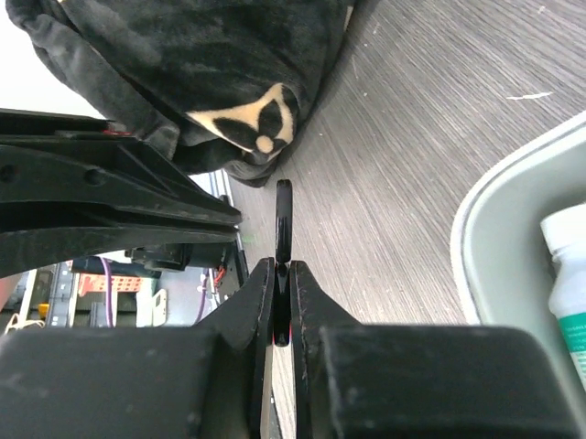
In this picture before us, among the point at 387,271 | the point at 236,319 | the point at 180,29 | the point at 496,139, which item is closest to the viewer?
the point at 236,319

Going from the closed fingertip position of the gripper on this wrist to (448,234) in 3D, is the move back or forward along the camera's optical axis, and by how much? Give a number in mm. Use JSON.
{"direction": "forward", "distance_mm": 107}

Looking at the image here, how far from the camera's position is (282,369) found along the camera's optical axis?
16.09 inches

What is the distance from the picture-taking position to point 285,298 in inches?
4.79

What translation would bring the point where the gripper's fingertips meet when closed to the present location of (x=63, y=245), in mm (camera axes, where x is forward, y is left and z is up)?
(18, 103, 8)

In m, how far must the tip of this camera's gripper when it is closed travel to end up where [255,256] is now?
0.362

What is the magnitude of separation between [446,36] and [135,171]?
0.843 feet

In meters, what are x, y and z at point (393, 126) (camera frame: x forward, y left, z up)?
(0.317, -0.093, 0.086)

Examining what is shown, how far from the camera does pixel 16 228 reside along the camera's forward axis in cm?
15.6

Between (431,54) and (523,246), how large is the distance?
0.629 ft

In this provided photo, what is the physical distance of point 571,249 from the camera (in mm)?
156

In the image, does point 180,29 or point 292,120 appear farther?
point 292,120

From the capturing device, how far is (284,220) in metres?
0.122

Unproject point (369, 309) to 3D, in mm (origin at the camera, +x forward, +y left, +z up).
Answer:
(310, -70, -74)

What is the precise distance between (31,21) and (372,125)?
343mm

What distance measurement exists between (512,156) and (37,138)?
198 millimetres

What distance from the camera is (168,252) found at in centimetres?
49.6

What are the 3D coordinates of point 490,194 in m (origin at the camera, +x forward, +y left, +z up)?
(0.151, -0.086, 0.012)

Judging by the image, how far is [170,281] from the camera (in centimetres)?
82.9

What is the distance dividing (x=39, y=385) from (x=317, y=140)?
40.5cm

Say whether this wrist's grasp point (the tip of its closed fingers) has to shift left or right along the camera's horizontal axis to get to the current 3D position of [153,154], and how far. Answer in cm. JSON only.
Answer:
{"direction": "left", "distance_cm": 7.7}

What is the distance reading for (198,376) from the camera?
0.036 m

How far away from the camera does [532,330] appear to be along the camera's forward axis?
0.155m

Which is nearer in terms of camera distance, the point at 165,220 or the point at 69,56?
the point at 165,220

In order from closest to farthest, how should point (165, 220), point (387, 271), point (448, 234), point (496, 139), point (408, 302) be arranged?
point (165, 220)
point (496, 139)
point (448, 234)
point (408, 302)
point (387, 271)

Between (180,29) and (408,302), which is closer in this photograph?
(408,302)

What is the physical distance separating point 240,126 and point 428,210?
22.2cm
